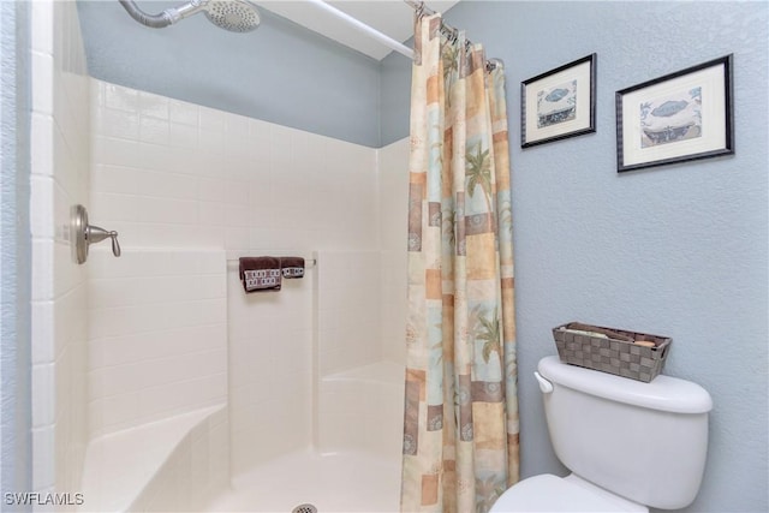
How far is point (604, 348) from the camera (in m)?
0.961
